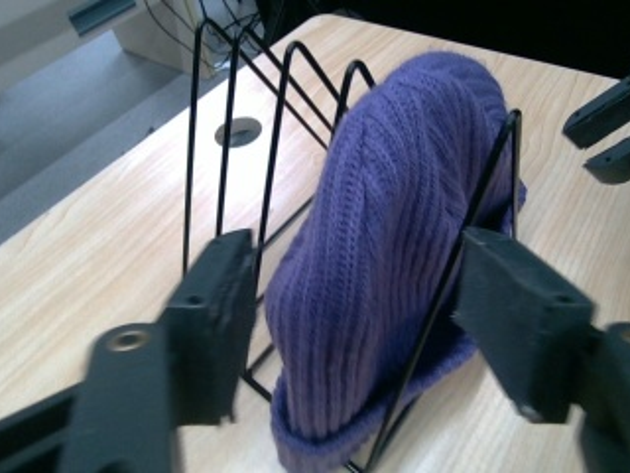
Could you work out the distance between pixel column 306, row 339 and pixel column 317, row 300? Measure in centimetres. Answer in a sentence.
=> Measured in 3D, the distance from pixel column 306, row 339 to pixel column 317, row 300 is 1.7cm.
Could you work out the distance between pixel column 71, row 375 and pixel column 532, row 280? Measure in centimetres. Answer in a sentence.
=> Measured in 3D, the distance from pixel column 71, row 375 to pixel column 532, row 280 is 31.4cm.
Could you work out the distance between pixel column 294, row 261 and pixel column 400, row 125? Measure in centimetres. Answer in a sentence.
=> Measured in 3D, the distance from pixel column 294, row 261 to pixel column 400, row 125 is 5.7cm.
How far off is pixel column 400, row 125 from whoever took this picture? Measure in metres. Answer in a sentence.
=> In this image, the depth of pixel column 400, row 125 is roughly 0.137m.
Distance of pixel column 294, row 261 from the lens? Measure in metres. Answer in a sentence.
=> Along the camera's viewing axis, pixel column 294, row 261 is 0.149m out.
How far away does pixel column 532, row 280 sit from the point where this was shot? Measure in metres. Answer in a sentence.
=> The depth of pixel column 532, row 280 is 0.075m.
